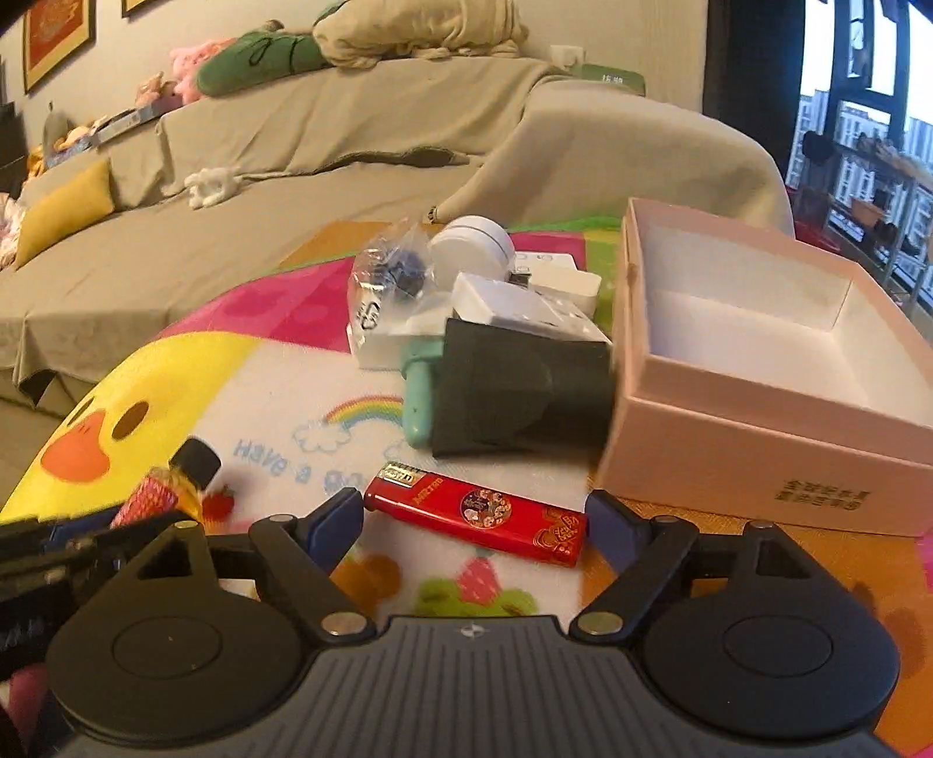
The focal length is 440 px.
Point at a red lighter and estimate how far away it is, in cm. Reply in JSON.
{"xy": [474, 514], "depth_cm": 15.1}
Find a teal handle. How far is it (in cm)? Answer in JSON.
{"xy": [419, 406], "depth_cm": 18.8}
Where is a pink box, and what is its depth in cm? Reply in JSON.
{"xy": [779, 417], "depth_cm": 11.8}
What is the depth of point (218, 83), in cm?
80.1
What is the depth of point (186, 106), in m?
0.864
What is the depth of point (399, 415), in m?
0.204
